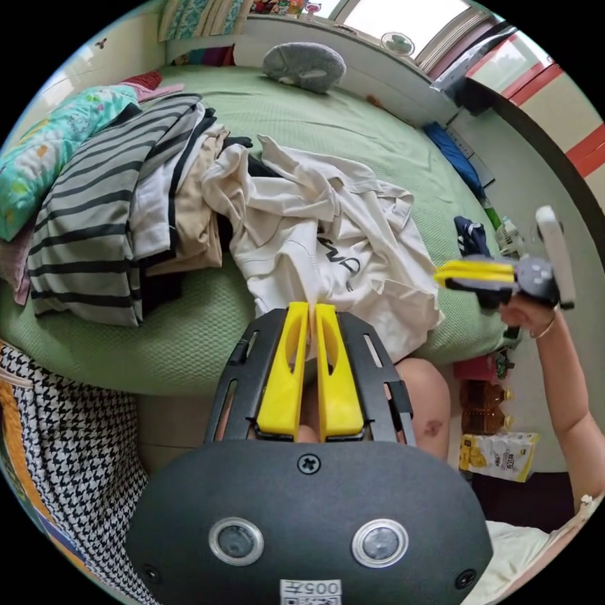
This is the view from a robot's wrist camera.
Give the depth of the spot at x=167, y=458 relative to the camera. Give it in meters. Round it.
Roughly 0.49m.
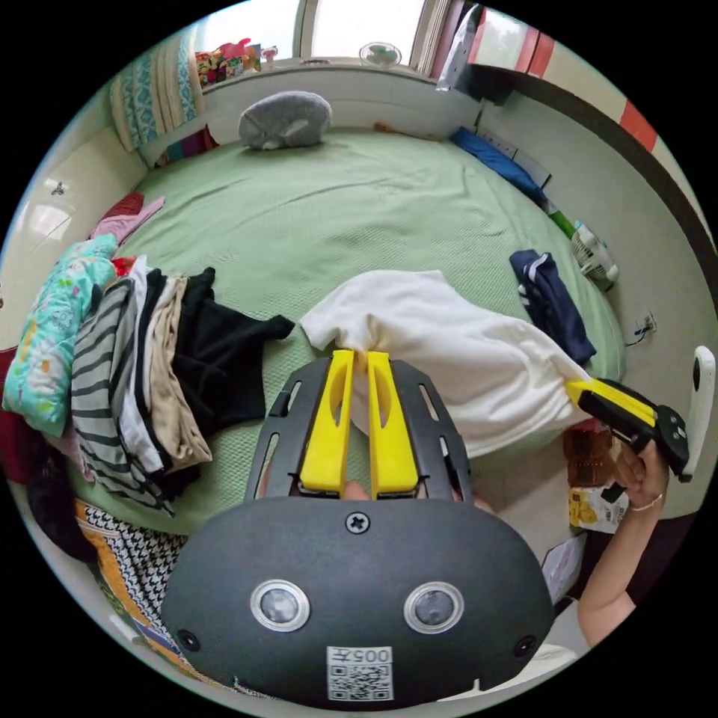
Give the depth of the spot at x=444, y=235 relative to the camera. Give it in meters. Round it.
Roughly 0.45m.
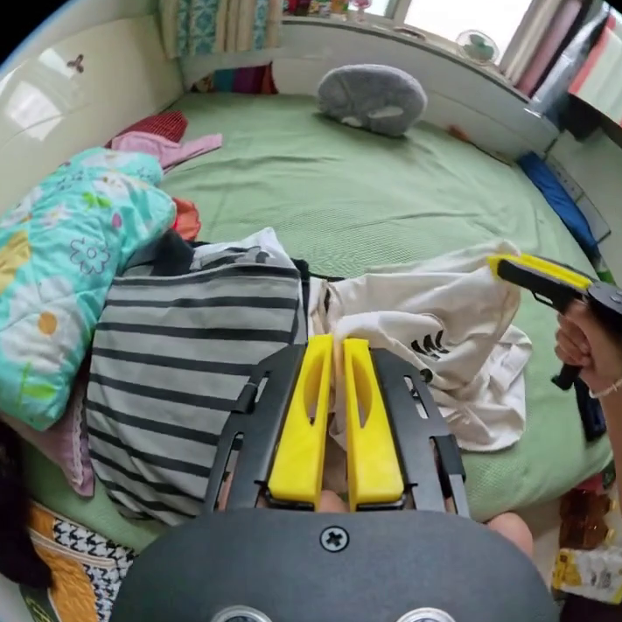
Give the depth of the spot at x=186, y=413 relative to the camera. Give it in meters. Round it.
Roughly 0.24m.
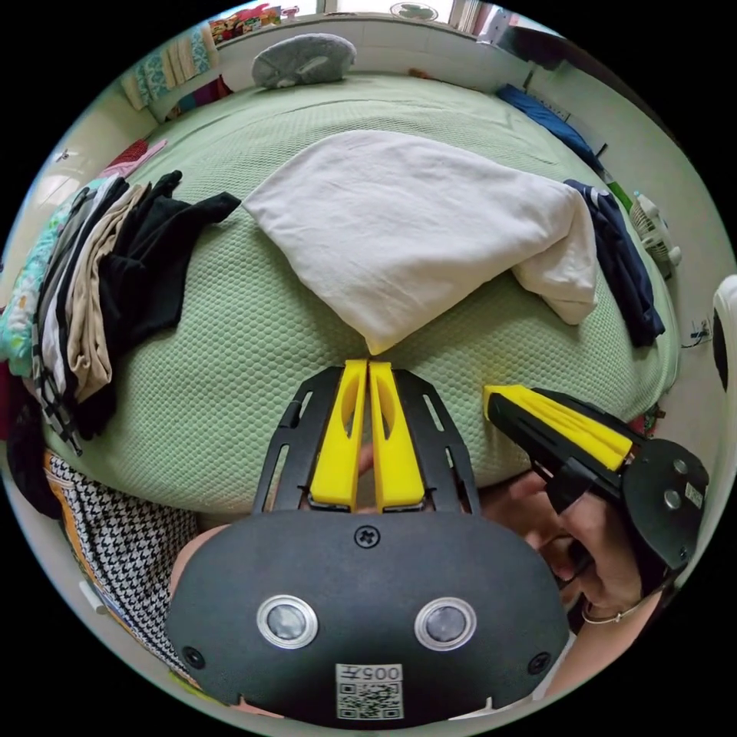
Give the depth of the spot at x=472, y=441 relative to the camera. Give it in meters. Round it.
Roughly 0.17m.
